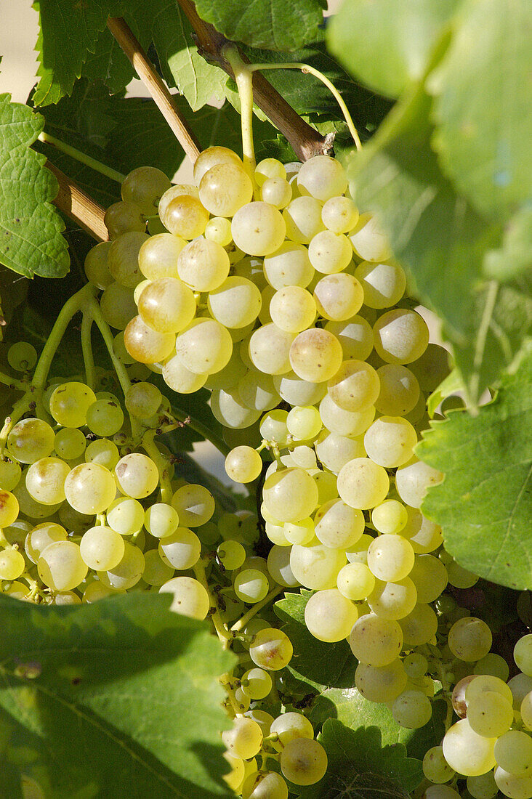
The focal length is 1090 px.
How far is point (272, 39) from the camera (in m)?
0.282
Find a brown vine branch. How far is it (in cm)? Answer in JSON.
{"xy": [153, 86], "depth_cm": 32.5}
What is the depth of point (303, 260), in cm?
28.2
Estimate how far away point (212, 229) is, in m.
0.286
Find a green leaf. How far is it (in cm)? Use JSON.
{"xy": [312, 649], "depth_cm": 32.6}
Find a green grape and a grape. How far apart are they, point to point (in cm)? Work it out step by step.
Green grape: pixel (468, 750), depth: about 28.7 cm
Grape: pixel (204, 346), depth: about 28.2 cm
Gap across the image: about 12.6 cm
Depth gap = 28.7 - 28.2 = 0.5 cm
Total distance = sqrt(gap across the image^2 + depth gap^2) = sqrt(12.6^2 + 0.5^2) = 12.6 cm
